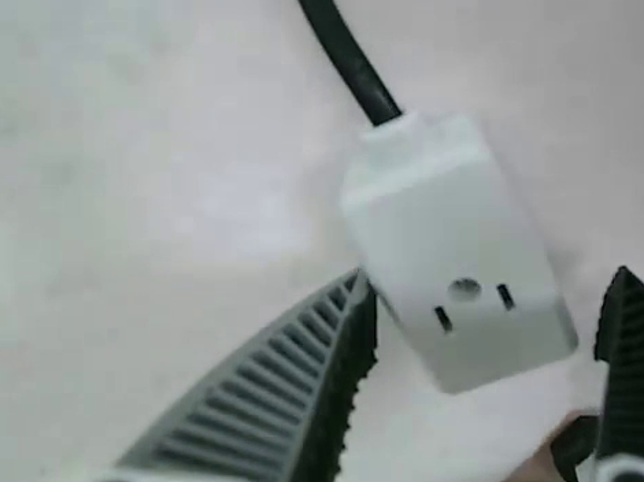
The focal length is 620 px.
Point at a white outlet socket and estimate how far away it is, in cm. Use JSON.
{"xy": [455, 251], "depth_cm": 11.1}
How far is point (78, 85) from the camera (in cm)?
11.2
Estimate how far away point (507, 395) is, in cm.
14.9
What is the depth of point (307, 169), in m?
0.120
